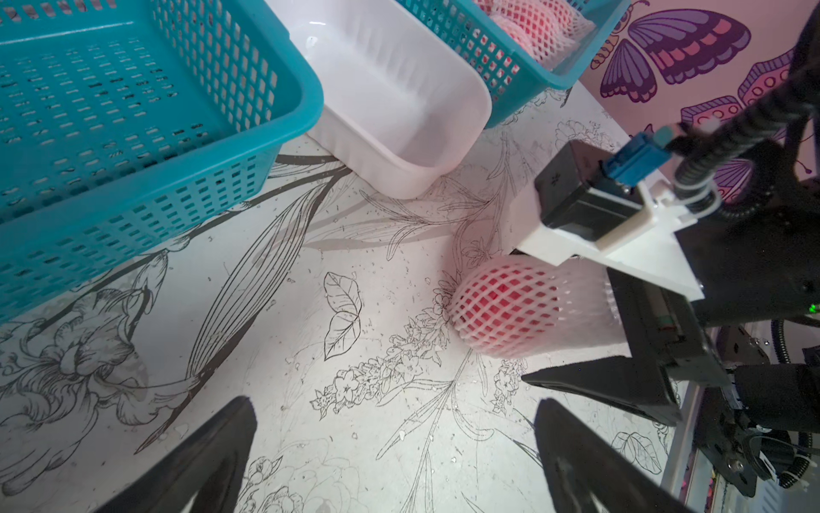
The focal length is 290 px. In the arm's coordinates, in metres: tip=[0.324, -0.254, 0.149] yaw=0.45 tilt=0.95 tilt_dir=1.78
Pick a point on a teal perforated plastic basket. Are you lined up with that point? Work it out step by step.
Teal perforated plastic basket: at (158, 97)
Where the gripper would land if it went straight down: (338, 404)
Error right in the image ~ -0.174 m
Error up in the image ~ 0.223 m
Image right, in the arm's axes = (cos(yaw), sin(yaw)) = (cos(0.45), sin(0.45)) = (0.900, 0.435)
Image up, in the arm's axes = (-sin(yaw), cos(yaw)) = (-0.435, 0.900)
Move = error right * image right + error up * image up = -0.174 * (0.900, 0.435) + 0.223 * (-0.435, 0.900) = (-0.254, 0.125) m
Target = tip + move = (0.324, -0.254) + (-0.254, 0.125) = (0.070, -0.129) m
Length of the move = sqrt((-0.254)**2 + 0.125**2) = 0.283 m
Lined up (within 0.02 m)? 0.283 >= 0.02, so no
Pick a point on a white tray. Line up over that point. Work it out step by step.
White tray: at (408, 105)
Where the gripper would land if it went straight down: (338, 404)
Error right in the image ~ 0.057 m
Error up in the image ~ 0.301 m
Image right, in the arm's axes = (cos(yaw), sin(yaw)) = (cos(0.45), sin(0.45)) = (0.900, 0.435)
Image up, in the arm's axes = (-sin(yaw), cos(yaw)) = (-0.435, 0.900)
Move = error right * image right + error up * image up = 0.057 * (0.900, 0.435) + 0.301 * (-0.435, 0.900) = (-0.080, 0.296) m
Target = tip + move = (0.324, -0.254) + (-0.080, 0.296) = (0.244, 0.042) m
Length of the move = sqrt((-0.080)**2 + 0.296**2) = 0.307 m
Already lined up (within 0.02 m)? 0.307 >= 0.02, so no
